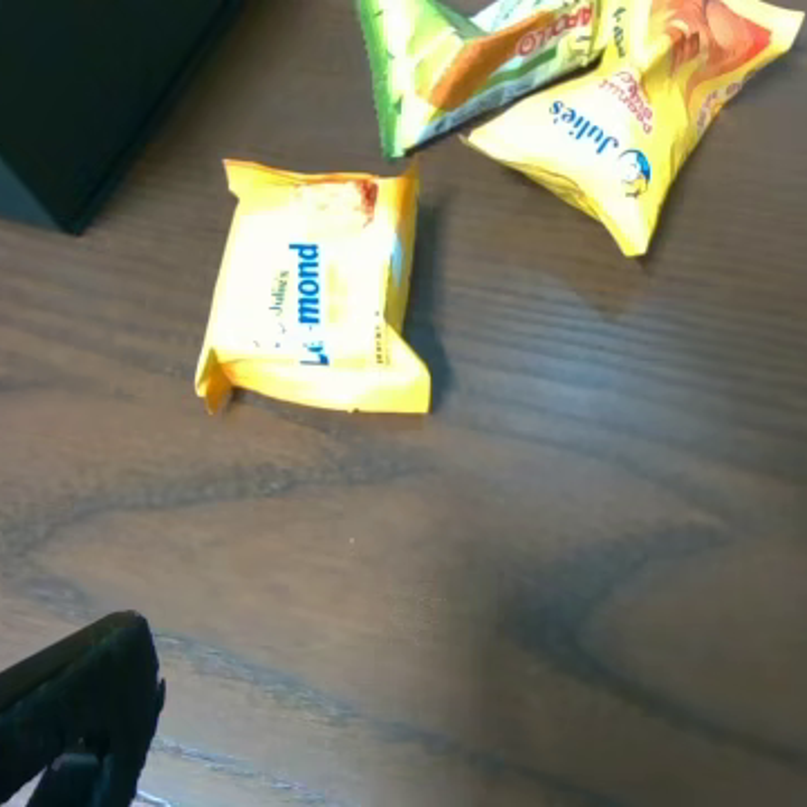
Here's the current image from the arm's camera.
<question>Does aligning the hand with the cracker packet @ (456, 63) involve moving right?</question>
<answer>no</answer>
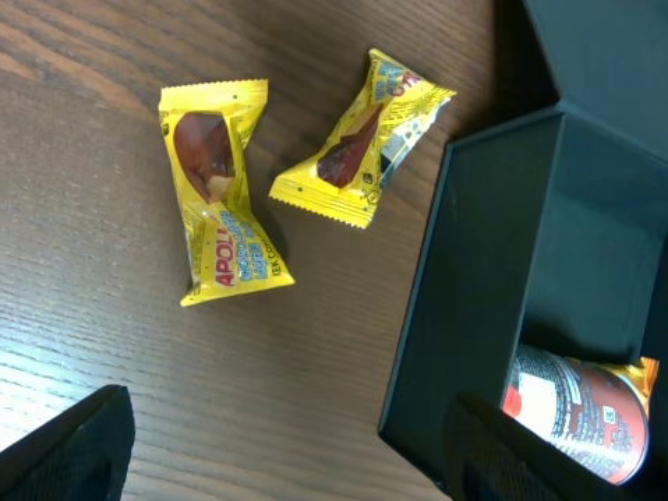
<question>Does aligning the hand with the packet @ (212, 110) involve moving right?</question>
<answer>no</answer>
